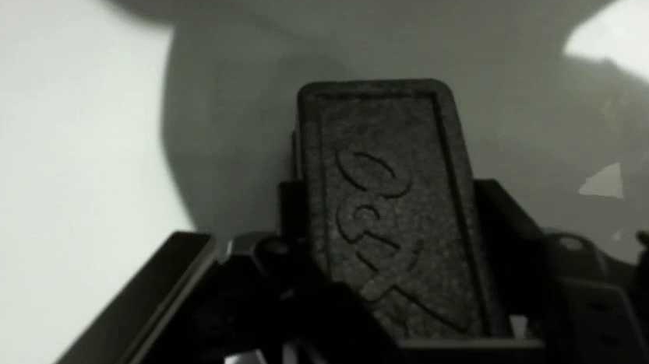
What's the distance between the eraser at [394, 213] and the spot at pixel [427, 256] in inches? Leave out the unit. 0.6
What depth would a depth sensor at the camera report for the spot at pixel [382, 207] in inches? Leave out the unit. 6.1
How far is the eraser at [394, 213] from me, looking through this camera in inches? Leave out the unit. 6.1
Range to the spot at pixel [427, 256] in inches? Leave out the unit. 5.9
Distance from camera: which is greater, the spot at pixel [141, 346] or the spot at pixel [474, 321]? spot at pixel [474, 321]
